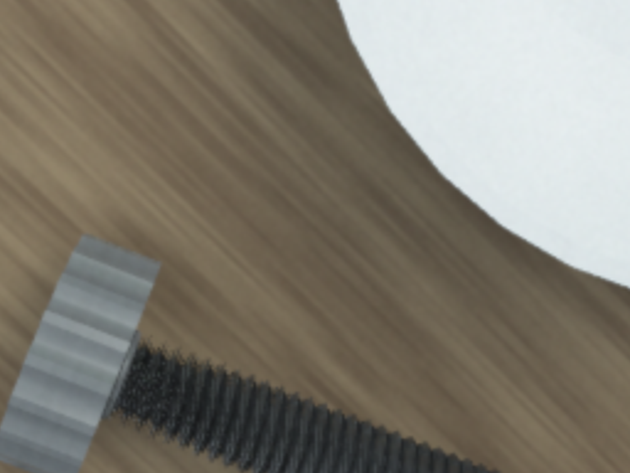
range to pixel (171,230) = 0.202 m
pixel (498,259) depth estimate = 0.205 m
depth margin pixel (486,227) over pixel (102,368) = 0.035 m
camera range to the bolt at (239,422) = 0.183 m
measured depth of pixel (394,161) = 0.201 m
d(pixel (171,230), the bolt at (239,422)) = 0.038 m
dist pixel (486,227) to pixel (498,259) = 0.006 m
